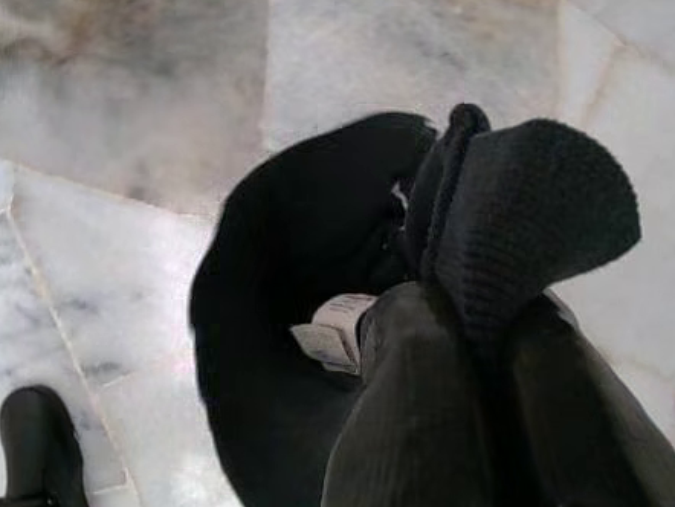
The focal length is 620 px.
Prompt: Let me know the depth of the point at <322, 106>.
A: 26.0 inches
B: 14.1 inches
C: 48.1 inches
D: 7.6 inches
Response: A

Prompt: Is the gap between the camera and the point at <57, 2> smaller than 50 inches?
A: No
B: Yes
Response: B

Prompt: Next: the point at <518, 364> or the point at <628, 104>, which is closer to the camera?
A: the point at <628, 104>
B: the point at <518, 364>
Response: B

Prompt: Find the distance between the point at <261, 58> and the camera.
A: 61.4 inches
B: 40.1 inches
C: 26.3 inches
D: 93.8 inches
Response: C

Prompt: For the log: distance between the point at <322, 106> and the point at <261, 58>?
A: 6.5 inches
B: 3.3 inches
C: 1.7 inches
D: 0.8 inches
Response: B

